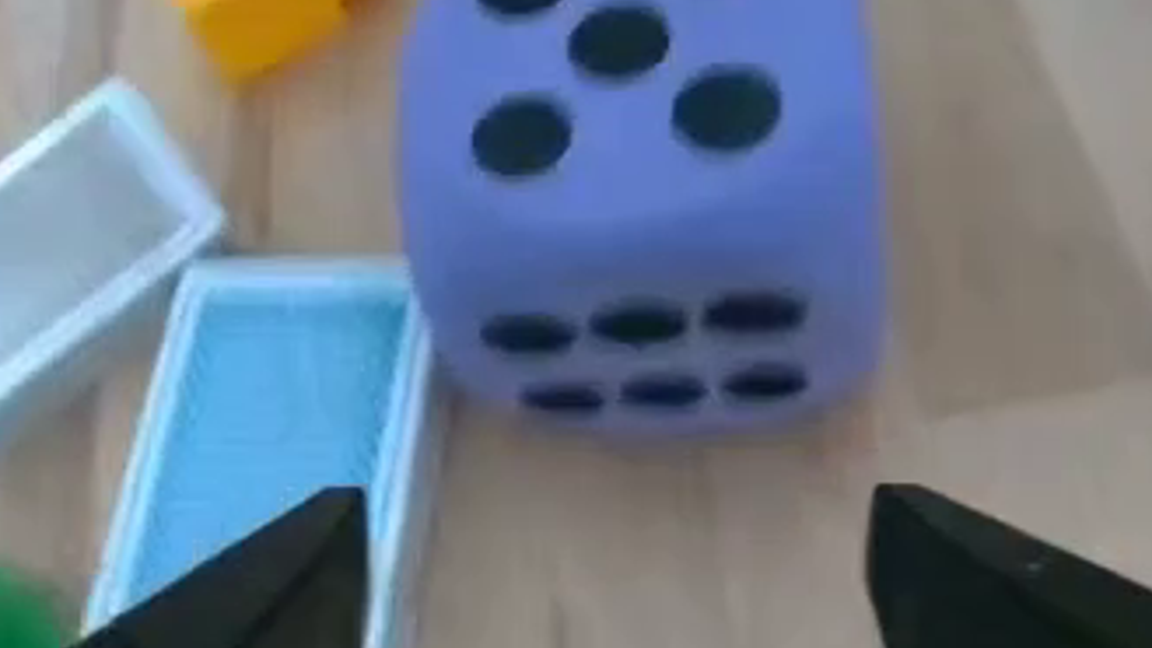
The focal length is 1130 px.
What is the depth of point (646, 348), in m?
0.19
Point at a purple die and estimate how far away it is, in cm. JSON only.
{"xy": [635, 82], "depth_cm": 17.9}
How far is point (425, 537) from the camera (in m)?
0.24
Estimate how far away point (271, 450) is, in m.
0.24
